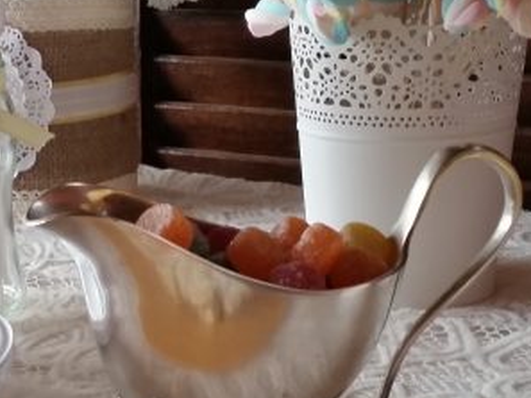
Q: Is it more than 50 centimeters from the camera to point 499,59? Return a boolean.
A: true
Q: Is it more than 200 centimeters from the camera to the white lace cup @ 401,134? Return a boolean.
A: false
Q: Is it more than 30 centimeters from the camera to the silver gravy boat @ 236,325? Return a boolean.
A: true
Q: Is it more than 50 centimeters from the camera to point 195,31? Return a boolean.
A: true
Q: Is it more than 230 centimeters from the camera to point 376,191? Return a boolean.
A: false
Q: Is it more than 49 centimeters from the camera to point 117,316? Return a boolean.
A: true
